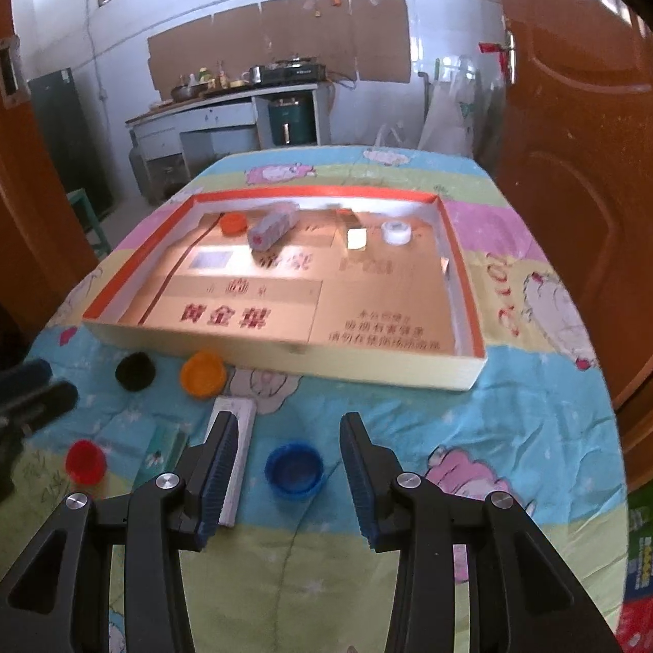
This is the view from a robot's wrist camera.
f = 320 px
Prompt: Which of the orange cap located at column 201, row 372 or the white lid does not have the other one to its right, from the camera's view?
Response: the white lid

Prompt: After rotating the image 180 degrees, does the white lid appear to the left of the orange cap located at column 201, row 372?
Response: yes

Prompt: Using top-left origin pixel coordinates, which of the orange cap located at column 201, row 372 or the white lid has the minimum vertical coordinate?
Response: the white lid

